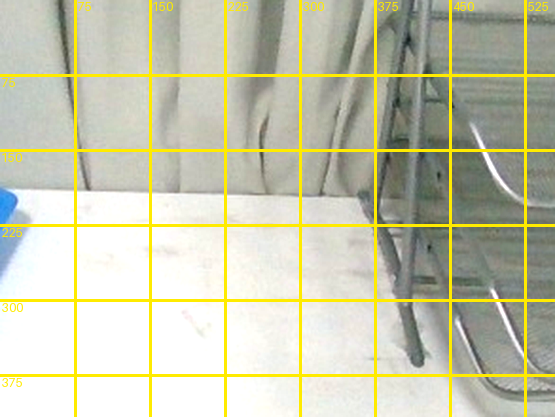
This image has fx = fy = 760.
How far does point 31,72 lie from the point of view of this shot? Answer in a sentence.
Point 31,72 appears at a camera distance of 0.677 m.

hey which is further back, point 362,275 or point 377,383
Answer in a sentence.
From the camera's viewpoint, the farther of point 362,275 and point 377,383 is point 362,275.

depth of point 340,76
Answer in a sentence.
From the viewpoint of this photo, point 340,76 is 0.704 m away.

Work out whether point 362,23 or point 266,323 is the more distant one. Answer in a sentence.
Of point 362,23 and point 266,323, the more remote from the camera is point 362,23.

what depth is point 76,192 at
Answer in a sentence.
The photo places point 76,192 at a depth of 0.762 m.

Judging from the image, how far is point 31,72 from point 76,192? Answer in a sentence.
Measured in 3D, the distance from point 31,72 to point 76,192 is 0.137 m.

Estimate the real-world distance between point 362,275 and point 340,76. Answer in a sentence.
The direct distance between point 362,275 and point 340,76 works out to 0.186 m.

